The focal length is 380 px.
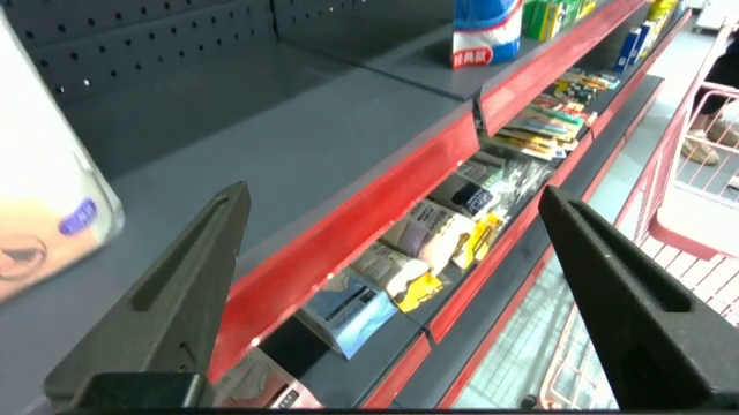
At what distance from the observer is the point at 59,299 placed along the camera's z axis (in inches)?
8.44

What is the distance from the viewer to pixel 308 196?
10.57 inches

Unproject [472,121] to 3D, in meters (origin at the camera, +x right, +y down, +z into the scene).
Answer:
(0.100, -0.090, 0.369)

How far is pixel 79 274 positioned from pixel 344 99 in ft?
0.86

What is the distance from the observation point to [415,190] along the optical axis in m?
0.32

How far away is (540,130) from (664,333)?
3.644ft

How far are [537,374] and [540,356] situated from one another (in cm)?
6.1

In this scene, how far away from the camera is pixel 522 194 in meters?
0.90

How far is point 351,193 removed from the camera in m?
0.28

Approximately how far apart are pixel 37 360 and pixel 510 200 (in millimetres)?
800

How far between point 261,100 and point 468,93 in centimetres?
20.9

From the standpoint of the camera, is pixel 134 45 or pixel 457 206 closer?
pixel 134 45

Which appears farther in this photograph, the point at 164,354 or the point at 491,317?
the point at 491,317

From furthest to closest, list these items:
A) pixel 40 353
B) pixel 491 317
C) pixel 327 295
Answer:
pixel 491 317 → pixel 327 295 → pixel 40 353

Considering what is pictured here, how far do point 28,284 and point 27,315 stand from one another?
0.78 inches

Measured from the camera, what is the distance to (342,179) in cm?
28.1

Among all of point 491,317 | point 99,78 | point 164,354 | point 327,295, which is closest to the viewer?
point 164,354

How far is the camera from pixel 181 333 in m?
0.08

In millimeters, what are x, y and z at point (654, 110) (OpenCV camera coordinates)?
(1684, -613, 2224)

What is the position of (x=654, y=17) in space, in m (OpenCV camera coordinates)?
(1.057, -0.729, 1.397)

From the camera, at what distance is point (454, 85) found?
1.277 ft

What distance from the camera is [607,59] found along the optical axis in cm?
145.4

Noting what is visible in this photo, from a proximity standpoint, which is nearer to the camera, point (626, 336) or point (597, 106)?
point (626, 336)
